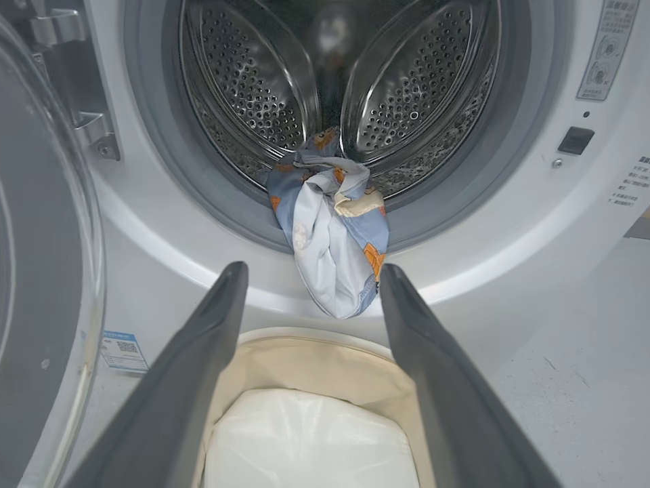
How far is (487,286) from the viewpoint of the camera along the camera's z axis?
13.98 inches

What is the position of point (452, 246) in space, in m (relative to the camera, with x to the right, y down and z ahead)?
(0.135, 0.003, 0.347)

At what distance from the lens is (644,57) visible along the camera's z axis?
21.3 cm

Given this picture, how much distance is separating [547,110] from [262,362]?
0.401m

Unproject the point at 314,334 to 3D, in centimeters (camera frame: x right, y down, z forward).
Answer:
(-1.1, 11.1, 41.0)

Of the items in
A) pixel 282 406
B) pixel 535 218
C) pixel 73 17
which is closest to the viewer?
pixel 73 17

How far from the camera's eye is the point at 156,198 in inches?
12.22

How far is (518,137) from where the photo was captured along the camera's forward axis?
26.1 cm

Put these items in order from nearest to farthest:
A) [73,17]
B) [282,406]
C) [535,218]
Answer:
[73,17], [535,218], [282,406]

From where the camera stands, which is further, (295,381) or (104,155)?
(295,381)

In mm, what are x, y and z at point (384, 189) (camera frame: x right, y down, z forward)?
(73, -64, 392)

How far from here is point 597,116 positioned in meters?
0.248

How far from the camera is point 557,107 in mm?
246

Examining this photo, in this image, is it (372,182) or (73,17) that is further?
(372,182)

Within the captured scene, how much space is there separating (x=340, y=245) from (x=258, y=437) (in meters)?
0.265

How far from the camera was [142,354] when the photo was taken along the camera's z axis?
1.552 ft

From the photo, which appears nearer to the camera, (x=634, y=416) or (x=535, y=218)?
(x=535, y=218)

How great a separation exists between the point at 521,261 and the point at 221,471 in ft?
1.282

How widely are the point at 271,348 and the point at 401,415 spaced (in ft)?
0.624

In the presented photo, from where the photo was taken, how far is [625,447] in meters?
0.541

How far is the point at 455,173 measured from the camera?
1.041 feet

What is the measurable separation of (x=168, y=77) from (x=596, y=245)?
41.3cm

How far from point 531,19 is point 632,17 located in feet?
0.225
